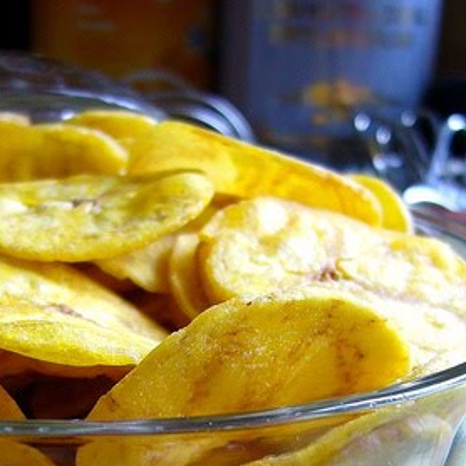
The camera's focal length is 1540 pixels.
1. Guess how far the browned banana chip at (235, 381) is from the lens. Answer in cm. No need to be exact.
Approx. 30 cm.
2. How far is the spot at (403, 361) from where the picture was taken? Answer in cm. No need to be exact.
Approx. 31 cm.
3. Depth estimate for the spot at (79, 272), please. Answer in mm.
Approx. 354 mm.
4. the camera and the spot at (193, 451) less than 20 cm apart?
No.
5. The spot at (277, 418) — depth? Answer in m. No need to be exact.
Approx. 0.28 m.
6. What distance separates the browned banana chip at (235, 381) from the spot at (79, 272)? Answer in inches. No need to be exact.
Approx. 3 in.
